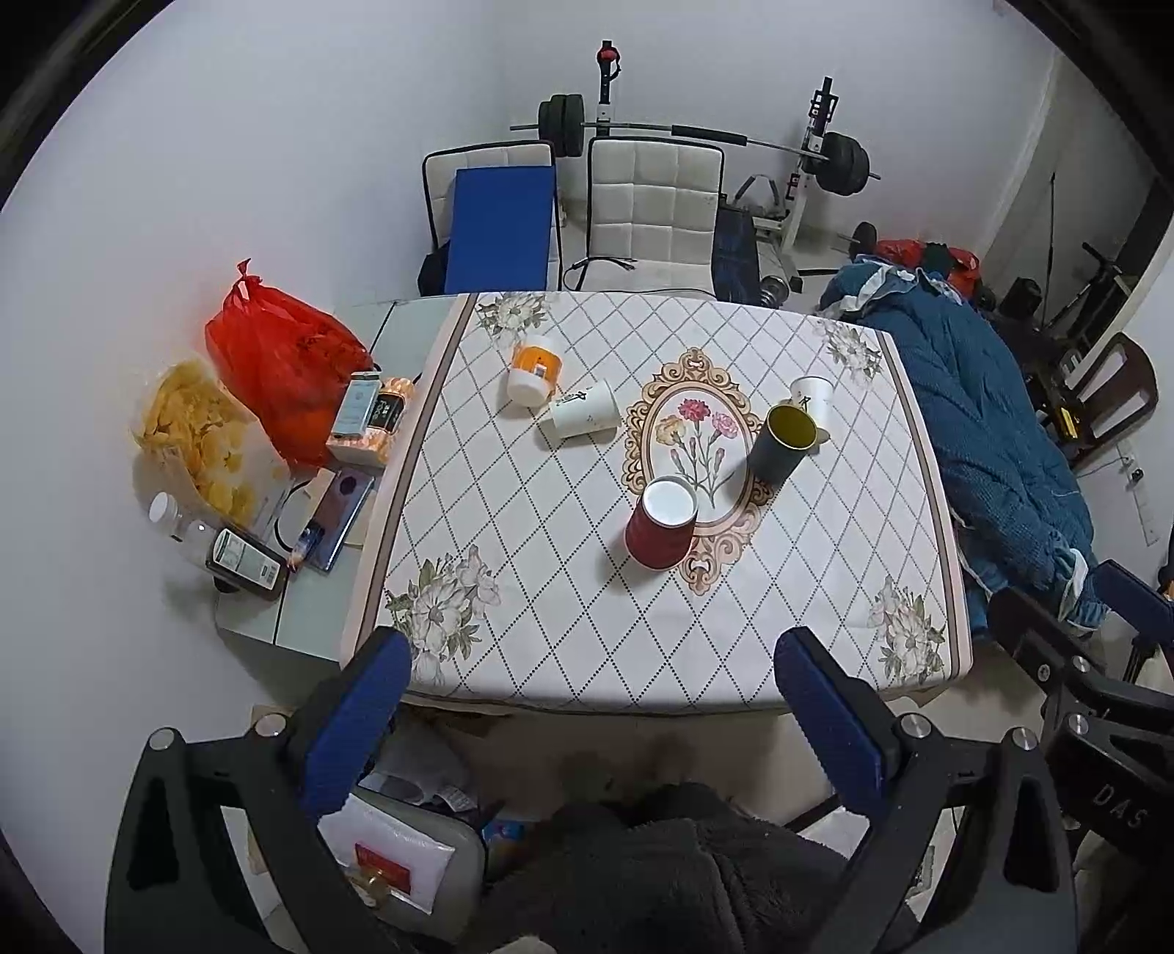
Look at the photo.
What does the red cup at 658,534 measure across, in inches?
Around 2.9 in
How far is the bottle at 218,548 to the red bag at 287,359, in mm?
Around 303 mm
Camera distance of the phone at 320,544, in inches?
Around 22.8 in
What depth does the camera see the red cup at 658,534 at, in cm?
Around 49.3 cm
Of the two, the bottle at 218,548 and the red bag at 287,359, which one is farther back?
The red bag
